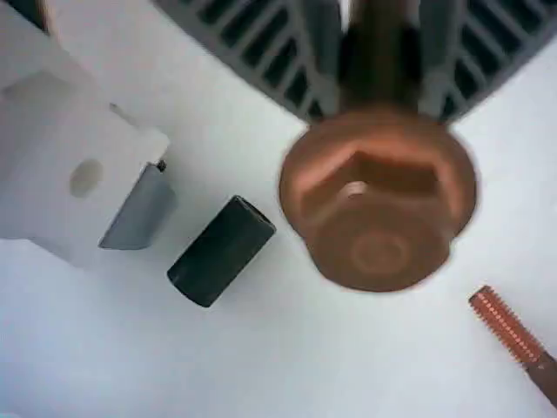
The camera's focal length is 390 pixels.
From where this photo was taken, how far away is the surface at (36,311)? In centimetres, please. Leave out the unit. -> 27.8
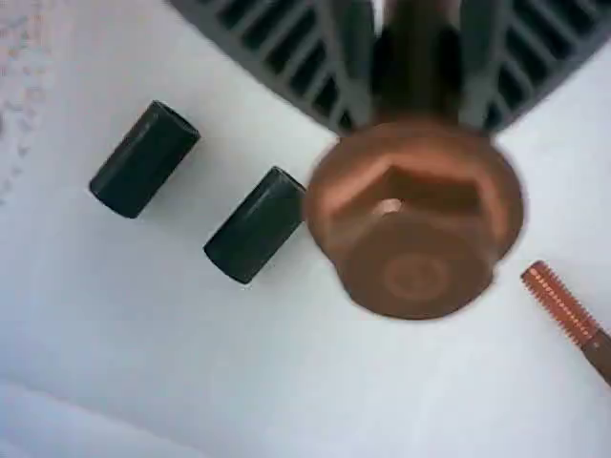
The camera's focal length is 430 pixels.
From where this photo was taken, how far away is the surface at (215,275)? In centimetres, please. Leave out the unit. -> 28.3
